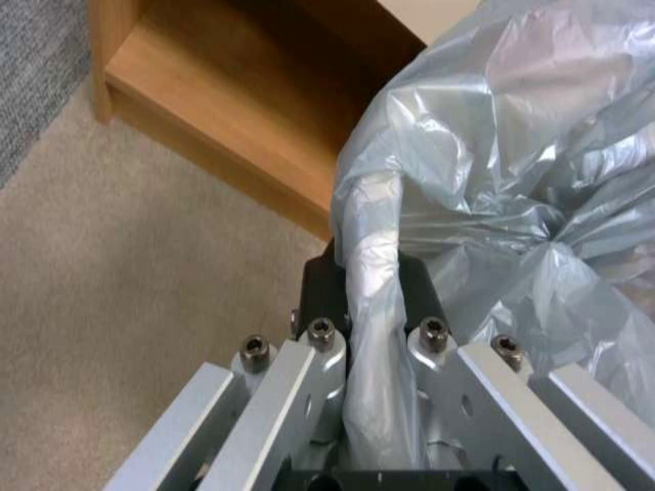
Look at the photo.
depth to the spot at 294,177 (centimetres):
44
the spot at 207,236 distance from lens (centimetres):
43
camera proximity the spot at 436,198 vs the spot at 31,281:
spot at 436,198
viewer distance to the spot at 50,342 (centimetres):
32
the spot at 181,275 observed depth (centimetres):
40
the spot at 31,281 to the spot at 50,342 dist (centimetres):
5
